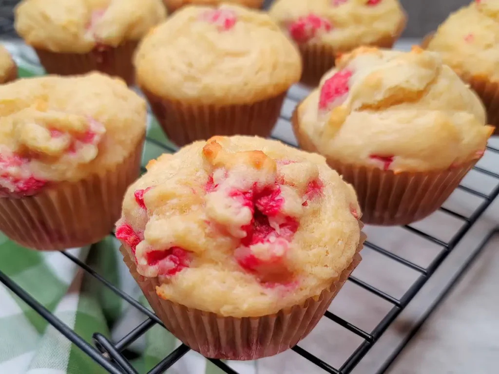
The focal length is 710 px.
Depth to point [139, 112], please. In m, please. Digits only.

0.273

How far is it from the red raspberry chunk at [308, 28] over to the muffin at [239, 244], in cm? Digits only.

18.3

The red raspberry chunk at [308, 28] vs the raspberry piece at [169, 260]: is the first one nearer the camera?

nope

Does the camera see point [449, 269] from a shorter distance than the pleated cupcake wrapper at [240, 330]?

nope

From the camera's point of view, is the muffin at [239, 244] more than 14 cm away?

yep

